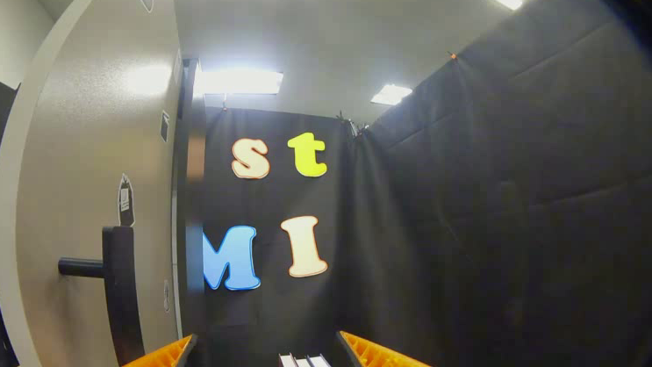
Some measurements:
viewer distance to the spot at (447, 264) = 806 mm.
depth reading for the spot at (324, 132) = 1499 mm.
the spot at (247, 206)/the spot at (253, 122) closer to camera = The spot at (247, 206).
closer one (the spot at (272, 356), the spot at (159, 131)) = The spot at (159, 131).
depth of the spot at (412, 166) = 1045 mm.
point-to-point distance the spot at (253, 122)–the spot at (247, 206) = 498 mm.
